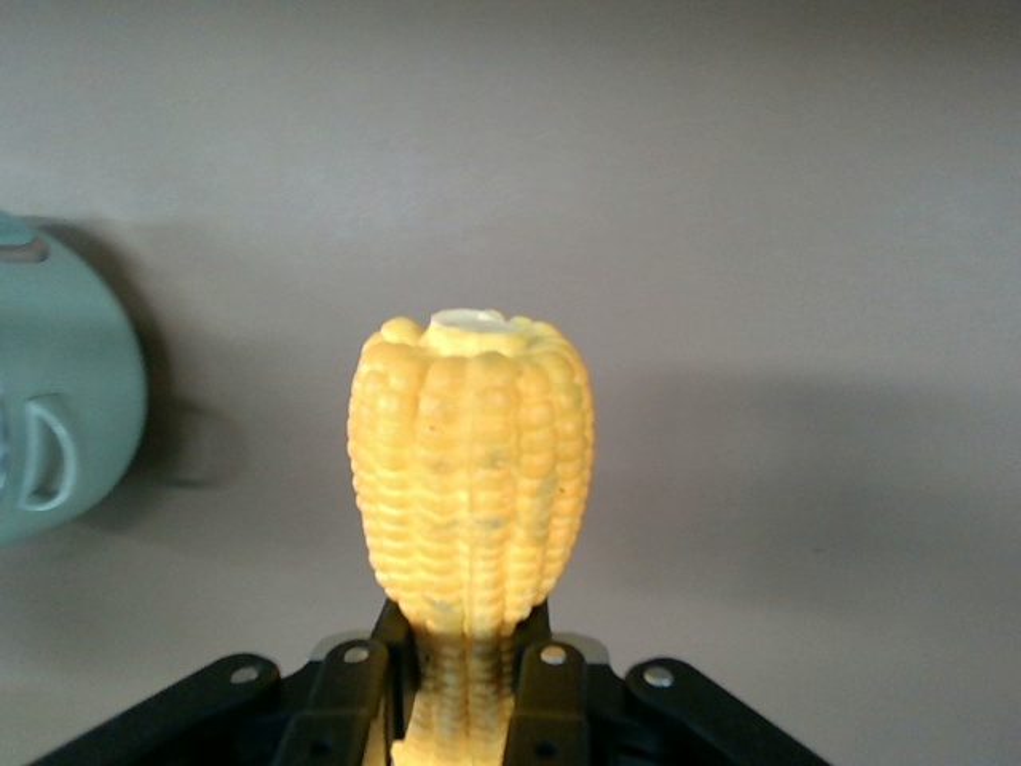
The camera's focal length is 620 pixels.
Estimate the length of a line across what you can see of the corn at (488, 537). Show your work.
Actual size ≈ 4.3 cm
Opposite edges: (366, 537), (575, 537)
Size in pixels = 575 - 366 = 209 px
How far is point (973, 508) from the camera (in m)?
0.42
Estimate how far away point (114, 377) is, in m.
0.44
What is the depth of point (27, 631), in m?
0.56
